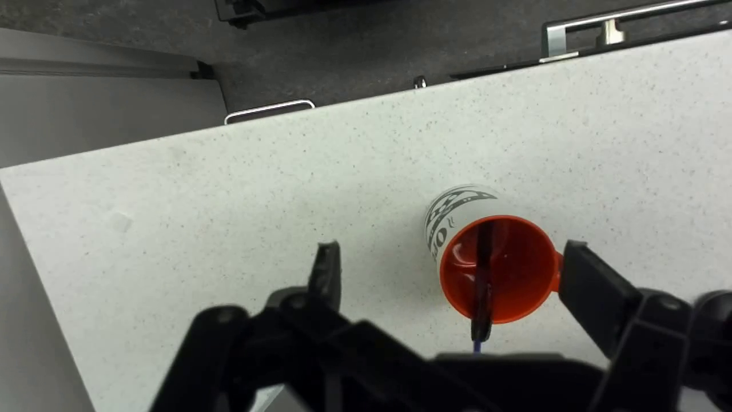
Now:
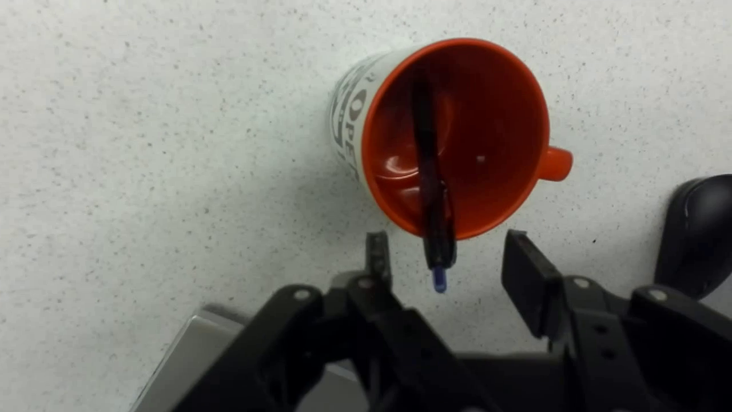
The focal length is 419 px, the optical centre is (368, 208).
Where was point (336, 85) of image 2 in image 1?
[431, 203]
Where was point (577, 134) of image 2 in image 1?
[610, 246]
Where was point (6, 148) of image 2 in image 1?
[240, 225]
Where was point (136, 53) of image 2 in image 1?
[316, 178]
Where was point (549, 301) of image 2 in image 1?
on the gripper
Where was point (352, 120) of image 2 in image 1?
[437, 245]
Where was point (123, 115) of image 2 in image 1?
[303, 211]
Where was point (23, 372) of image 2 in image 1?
hidden
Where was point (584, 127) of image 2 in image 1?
[616, 242]
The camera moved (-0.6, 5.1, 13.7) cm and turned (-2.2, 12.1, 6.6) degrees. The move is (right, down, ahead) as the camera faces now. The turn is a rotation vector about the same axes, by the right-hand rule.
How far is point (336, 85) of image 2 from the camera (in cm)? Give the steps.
In image 1: (431, 203)
Lens distortion: small
Corrected for the turn = (431, 203) rotated by (2.2, -12.1, -6.6) degrees = (340, 185)
Disparity in y = 185 - 85 = 100 px
Pixels from centre = 185 - 208 = -23 px
Depth = (focal length * move down - pixels from centre * move ahead) / disparity = (419 * 5.1 - (-23) * 13.7) / 100 = (2136.9 - (-315.1)) / 100 = 2452 / 100 = 24.5 cm
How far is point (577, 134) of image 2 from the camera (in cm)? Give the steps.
In image 1: (610, 246)
Lens distortion: small
Corrected for the turn = (610, 246) rotated by (2.2, -12.1, -6.6) degrees = (505, 206)
Disparity in x = 505 - 577 = -72 px
Pixels from centre = 505 - 368 = 137 px
Depth = (focal length * move right - pixels from centre * move ahead) / disparity = (419 * (-0.6) - 137 * 13.7) / (-72) = (-251.4 - 1876.9) / (-72) = -2128.3 / (-72) = 29.6 cm
